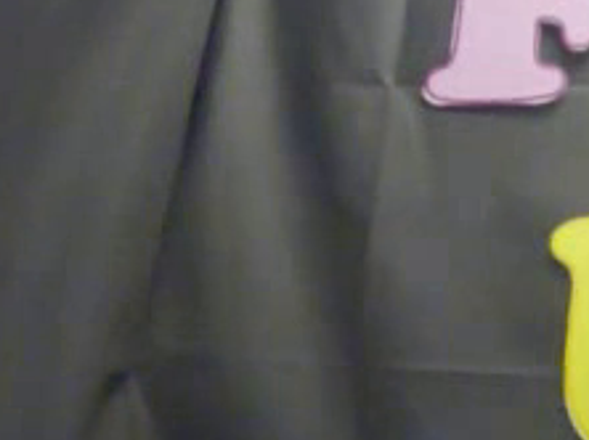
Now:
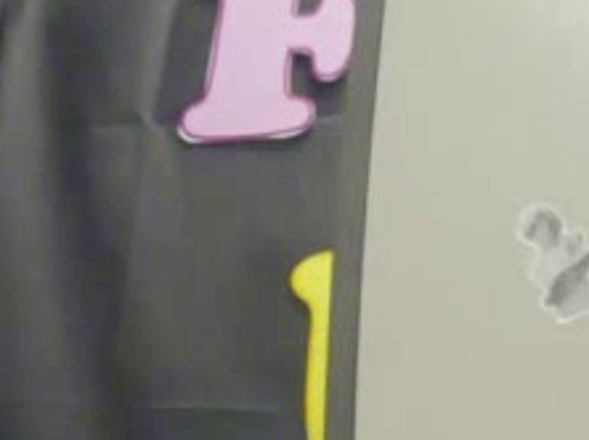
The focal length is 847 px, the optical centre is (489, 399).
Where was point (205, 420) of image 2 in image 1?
[455, 383]
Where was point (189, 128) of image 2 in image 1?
[434, 91]
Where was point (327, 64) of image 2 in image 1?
[579, 35]
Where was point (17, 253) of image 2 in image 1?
[250, 209]
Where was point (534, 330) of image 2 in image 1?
out of view
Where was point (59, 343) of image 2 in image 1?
[295, 301]
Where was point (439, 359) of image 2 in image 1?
out of view
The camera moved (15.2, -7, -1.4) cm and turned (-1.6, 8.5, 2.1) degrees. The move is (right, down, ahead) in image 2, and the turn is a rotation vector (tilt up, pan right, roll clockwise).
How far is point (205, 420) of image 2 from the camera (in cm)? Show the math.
Match in image 1: (455, 383)
Lens distortion: too large to triangulate
Depth ~ 95.5 cm
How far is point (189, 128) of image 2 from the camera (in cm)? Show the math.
Match in image 1: (434, 91)
Lens distortion: too large to triangulate
Depth ~ 96.8 cm
